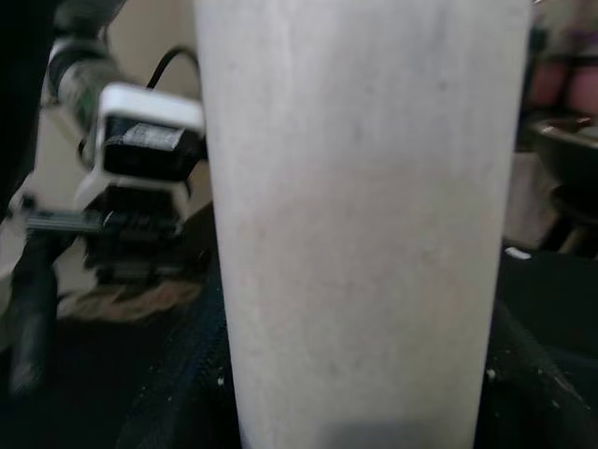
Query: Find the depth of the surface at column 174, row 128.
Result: about 0.172 m
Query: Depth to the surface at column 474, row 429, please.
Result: about 0.060 m
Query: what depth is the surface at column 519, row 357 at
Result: about 0.060 m
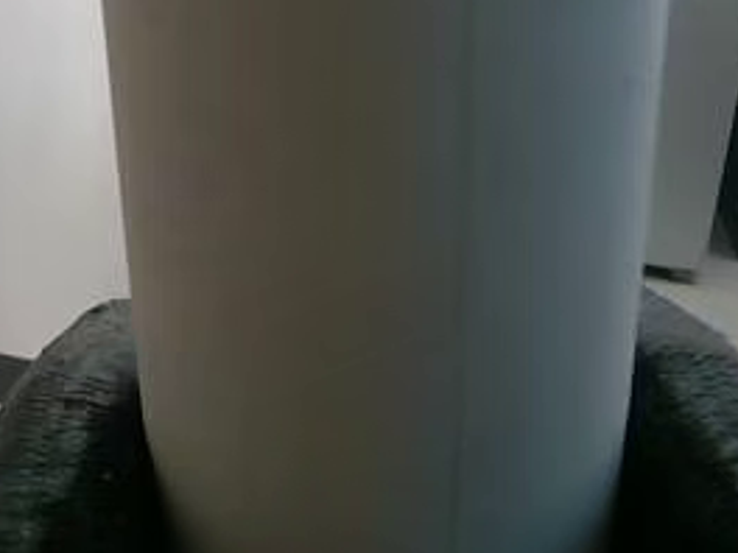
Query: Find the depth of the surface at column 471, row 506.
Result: about 0.063 m
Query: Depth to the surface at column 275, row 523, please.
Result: about 0.064 m
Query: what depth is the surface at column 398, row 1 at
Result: about 0.053 m
